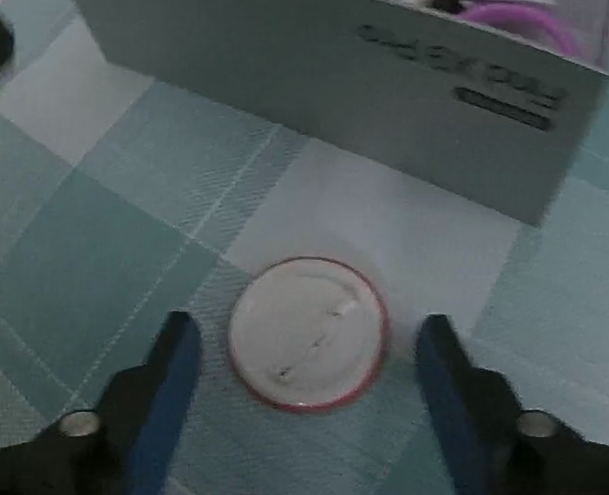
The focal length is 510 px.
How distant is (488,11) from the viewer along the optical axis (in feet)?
0.48

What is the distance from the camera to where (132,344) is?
13.9 centimetres

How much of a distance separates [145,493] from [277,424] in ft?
0.17

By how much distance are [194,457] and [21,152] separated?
0.14 metres

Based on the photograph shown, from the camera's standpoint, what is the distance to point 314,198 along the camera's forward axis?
0.497 ft

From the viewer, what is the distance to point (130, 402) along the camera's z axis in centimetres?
8.7

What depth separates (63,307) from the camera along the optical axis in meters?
0.15

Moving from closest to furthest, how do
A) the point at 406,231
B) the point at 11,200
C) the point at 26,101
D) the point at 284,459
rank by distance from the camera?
the point at 284,459 → the point at 406,231 → the point at 11,200 → the point at 26,101

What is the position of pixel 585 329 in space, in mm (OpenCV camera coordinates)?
(76, 24, 122)

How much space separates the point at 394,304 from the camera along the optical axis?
134 mm

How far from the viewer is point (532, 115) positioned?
0.10 m

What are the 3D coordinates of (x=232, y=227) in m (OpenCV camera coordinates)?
(-0.022, -0.006, 0.151)

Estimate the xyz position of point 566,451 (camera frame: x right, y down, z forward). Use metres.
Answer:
(0.043, 0.035, 0.071)

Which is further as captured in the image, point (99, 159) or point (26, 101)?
point (26, 101)

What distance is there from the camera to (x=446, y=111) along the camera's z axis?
0.380 ft

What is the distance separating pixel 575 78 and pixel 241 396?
11.0 centimetres

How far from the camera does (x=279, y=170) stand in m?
0.16

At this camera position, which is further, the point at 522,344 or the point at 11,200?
the point at 11,200

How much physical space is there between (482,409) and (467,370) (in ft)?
0.04

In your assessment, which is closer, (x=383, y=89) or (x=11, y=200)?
(x=383, y=89)

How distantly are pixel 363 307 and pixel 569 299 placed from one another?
58mm

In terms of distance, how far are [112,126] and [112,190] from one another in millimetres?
30

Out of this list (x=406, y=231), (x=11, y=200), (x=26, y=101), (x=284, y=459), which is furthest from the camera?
(x=26, y=101)
